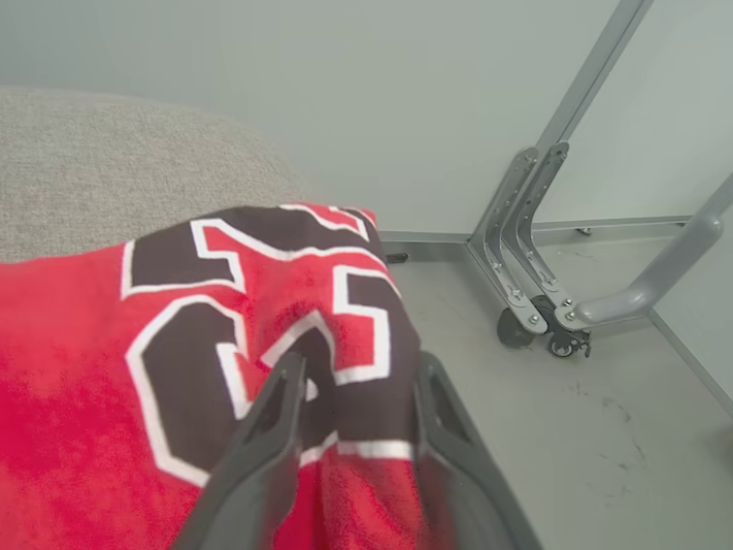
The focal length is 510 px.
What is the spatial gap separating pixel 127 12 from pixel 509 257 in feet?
2.186

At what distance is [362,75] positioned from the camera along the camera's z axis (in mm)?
612

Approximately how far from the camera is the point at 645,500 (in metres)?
0.663

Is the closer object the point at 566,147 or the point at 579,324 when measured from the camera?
the point at 566,147

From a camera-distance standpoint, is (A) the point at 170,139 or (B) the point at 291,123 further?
(B) the point at 291,123

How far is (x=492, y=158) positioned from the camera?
29.89 inches

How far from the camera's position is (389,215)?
772 millimetres

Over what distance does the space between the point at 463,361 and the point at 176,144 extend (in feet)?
1.964

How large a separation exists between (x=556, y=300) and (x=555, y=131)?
0.268 meters

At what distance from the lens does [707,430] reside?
82.5cm

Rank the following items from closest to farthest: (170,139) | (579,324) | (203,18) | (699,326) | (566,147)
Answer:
(170,139), (203,18), (699,326), (566,147), (579,324)

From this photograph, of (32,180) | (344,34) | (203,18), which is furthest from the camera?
(344,34)

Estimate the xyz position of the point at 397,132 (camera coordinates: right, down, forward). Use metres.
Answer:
(0.038, -0.183, 0.679)

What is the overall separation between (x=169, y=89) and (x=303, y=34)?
15.3 centimetres

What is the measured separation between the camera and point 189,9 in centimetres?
50.1

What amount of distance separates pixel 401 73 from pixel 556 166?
283 millimetres

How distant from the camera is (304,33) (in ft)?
1.829

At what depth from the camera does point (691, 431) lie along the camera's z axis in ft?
2.650

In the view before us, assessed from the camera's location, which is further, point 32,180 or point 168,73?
point 168,73

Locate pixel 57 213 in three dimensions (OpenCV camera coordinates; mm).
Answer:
(-129, -26, 207)

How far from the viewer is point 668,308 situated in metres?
0.669

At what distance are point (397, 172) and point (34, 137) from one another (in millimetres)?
529

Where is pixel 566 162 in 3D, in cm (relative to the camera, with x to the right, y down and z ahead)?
(29.9, -16.8, 79.3)
